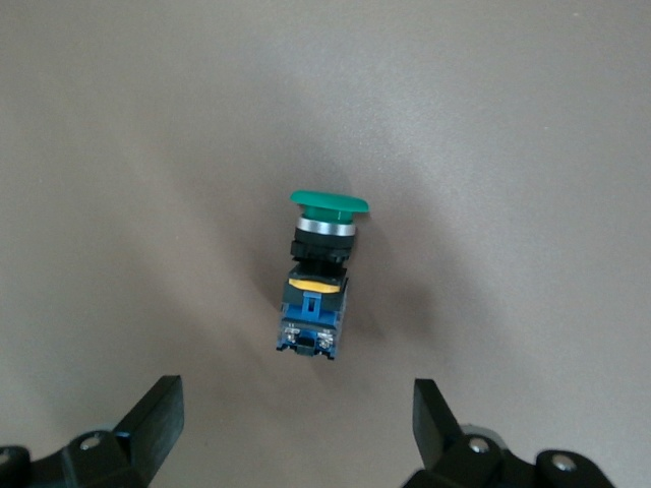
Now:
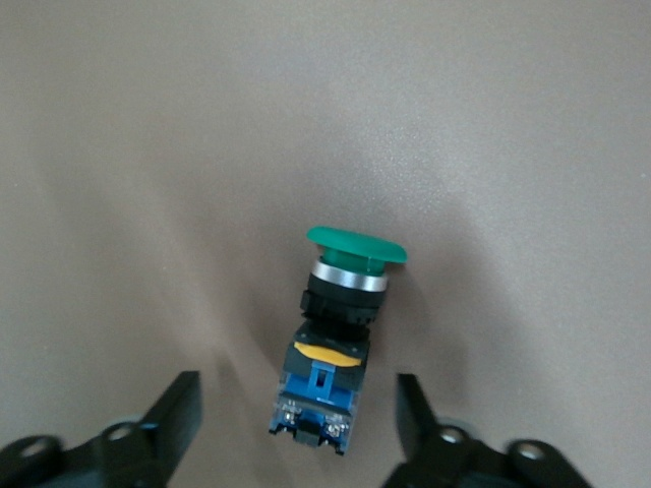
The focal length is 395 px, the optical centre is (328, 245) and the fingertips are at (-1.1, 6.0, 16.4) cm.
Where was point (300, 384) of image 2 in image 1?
[296, 311]
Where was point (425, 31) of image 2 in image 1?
[370, 23]
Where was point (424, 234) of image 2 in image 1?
[382, 189]
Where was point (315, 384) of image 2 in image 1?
[308, 309]
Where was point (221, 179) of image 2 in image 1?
[215, 160]
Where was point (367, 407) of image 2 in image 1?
[350, 327]
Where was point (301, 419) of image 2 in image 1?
[300, 337]
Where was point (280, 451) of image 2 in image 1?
[286, 369]
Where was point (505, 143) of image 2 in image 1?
[439, 111]
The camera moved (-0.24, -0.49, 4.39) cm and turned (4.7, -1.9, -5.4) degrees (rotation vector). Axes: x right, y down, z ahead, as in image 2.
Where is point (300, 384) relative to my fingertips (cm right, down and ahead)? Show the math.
Match in image 1: (296, 311)
Lens distortion: small
With the camera's turn undone = (296, 311) rotated by (-4.7, 1.9, 5.4) degrees = (301, 342)
Shift in y = 342 − 384 = -42 px
Pixels from centre = 342 − 245 = 97 px
Depth = (focal length × move down − pixels from centre × move ahead) ÷ shift = (395 × (-0.49) − 97 × 4.39) ÷ (-42) = (-193.55 − 425.83) ÷ (-42) = -619.38 ÷ (-42) = 14.7 cm
Right of the camera = (x − centre x) × depth ÷ focal length = (300 − 328) × 14.7 ÷ 395 = -1.0 cm
Down from the camera = (y − centre y) × depth ÷ focal length = (384 − 245) × 14.7 ÷ 395 = 5.2 cm
Offset = (right, down, depth) − fingertips = (-1.0, 5.2, 14.7) − (-1.1, 6.0, 16.4) = (0.1, -0.8, -1.7) cm
Between the fingers? yes
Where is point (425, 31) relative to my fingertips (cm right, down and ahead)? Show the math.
Match in image 1: (370, 23)
Lens distortion: small
With the camera's turn undone = (370, 23) rotated by (-4.7, 1.9, 5.4) degrees = (400, 68)
Shift in y = 68 − 31 = 37 px
Pixels from centre = 68 − 245 = -177 px
Depth = (focal length × move down − pixels from centre × move ahead) ÷ shift = (395 × (-0.49) − (-177) × 4.39) ÷ 37 = (-193.55 − (-777.03)) ÷ 37 = 583.48 ÷ 37 = 15.8 cm
Right of the camera = (x − centre x) × depth ÷ focal length = (425 − 328) × 15.8 ÷ 395 = 3.9 cm
Down from the camera = (y − centre y) × depth ÷ focal length = (31 − 245) × 15.8 ÷ 395 = -8.6 cm
Offset = (right, down, depth) − fingertips = (3.9, -8.6, 15.8) − (-1.1, 6.0, 16.4) = (5.0, -14.6, -0.6) cm
Between the fingers? no
